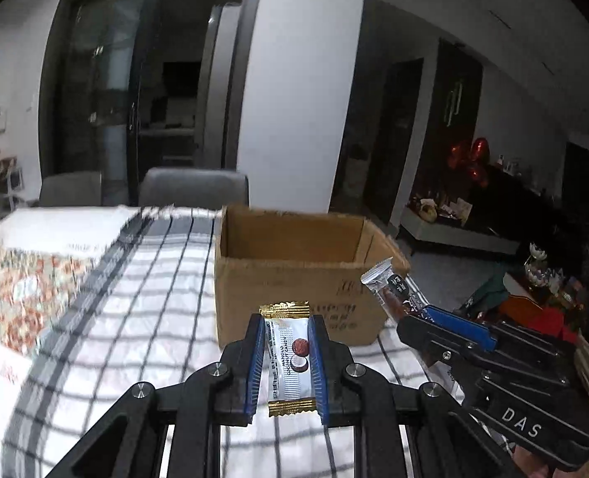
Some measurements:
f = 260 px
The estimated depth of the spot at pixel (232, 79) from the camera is 119.3 cm.
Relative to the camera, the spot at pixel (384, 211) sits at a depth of 303.9 cm.
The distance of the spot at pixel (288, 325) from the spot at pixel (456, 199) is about 293.1 cm.
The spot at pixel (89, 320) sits 29.4 cm from the camera.
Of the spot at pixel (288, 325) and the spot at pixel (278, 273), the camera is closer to the spot at pixel (288, 325).
